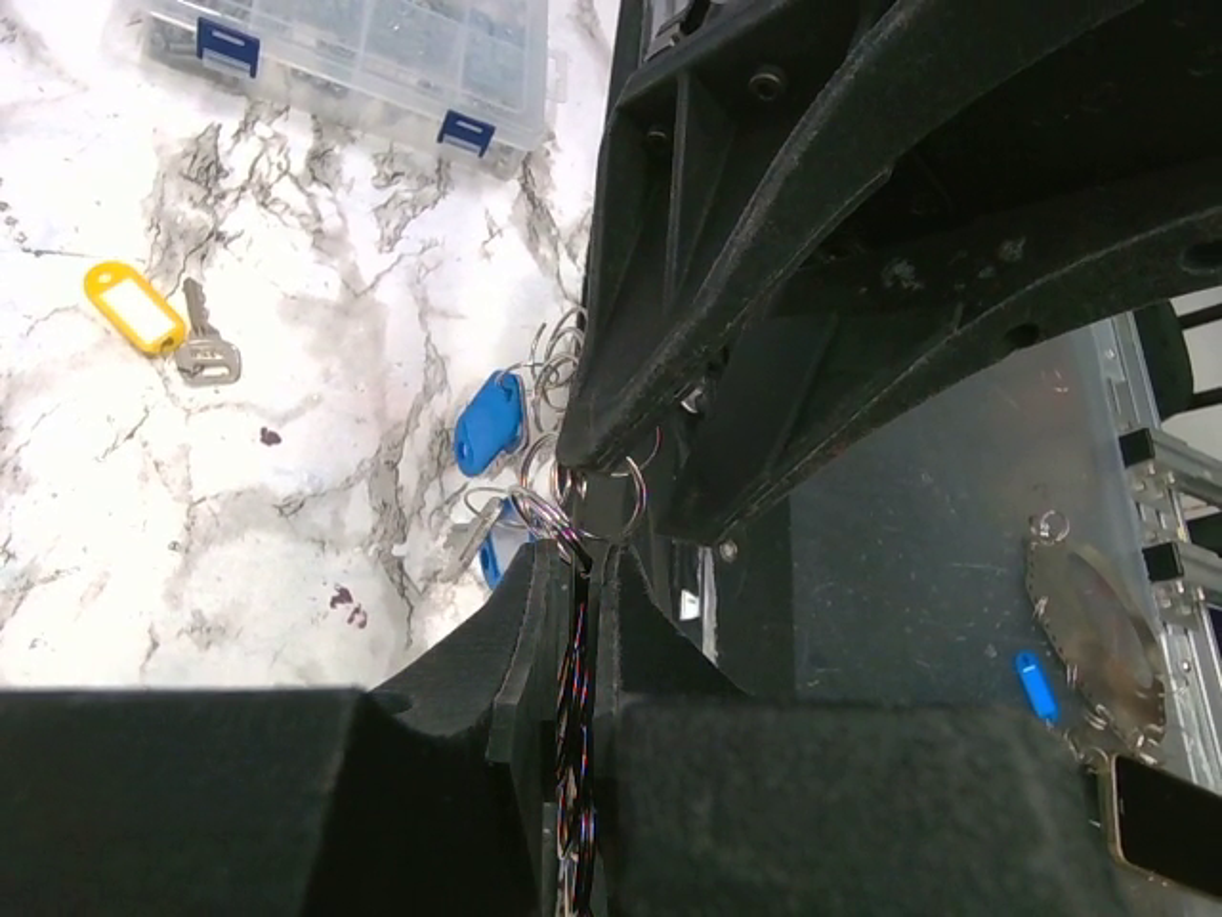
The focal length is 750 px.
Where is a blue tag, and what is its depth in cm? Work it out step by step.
Location: (489, 428)
Edge pixels: (461, 466), (522, 386)
Apparent size = √((522 − 461)² + (466 − 386)²) = 101 px
Real size ≈ 5.2 cm
Distance = focal length × real size / apparent size = 750 × 5.2 / 101 = 38.6 cm
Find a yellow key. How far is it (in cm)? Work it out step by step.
Location: (125, 297)
Edge pixels: (95, 265), (173, 349)
Apparent size = √((173 − 95)² + (349 − 265)²) = 115 px
Real size ≈ 4.9 cm
Distance = focal length × real size / apparent size = 750 × 4.9 / 115 = 32.0 cm
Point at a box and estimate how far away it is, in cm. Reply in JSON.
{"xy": [443, 77], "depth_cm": 40.6}
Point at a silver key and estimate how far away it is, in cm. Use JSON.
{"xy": [210, 362], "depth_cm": 33.0}
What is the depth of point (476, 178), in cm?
44.0
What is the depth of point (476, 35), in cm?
42.9
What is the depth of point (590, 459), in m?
0.14
